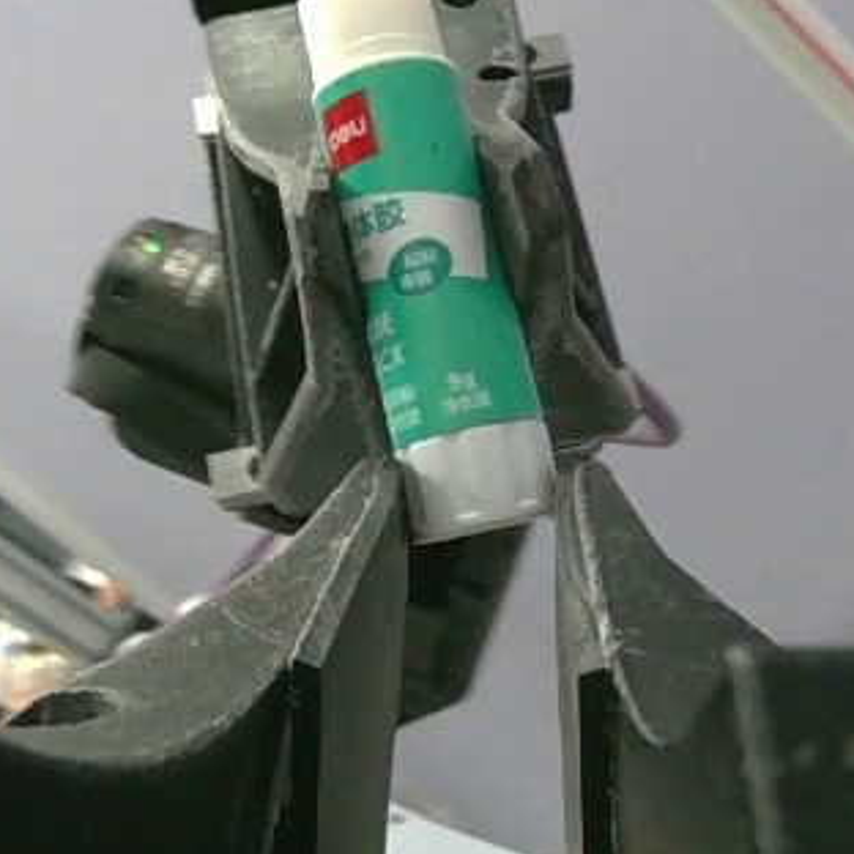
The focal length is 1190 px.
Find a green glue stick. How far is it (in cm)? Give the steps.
Pixel: (444, 327)
Endpoints: (355, 264), (490, 230)
Apparent size = sqrt((490 - 355)^2 + (264 - 230)^2) = 139 px
Physical size: about 1.7 cm
Depth = focal length * physical size / apparent size = 1190 * 1.7 / 139 = 14.6 cm
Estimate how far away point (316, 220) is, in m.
0.147
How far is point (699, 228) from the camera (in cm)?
70.2
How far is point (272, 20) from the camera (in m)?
0.237
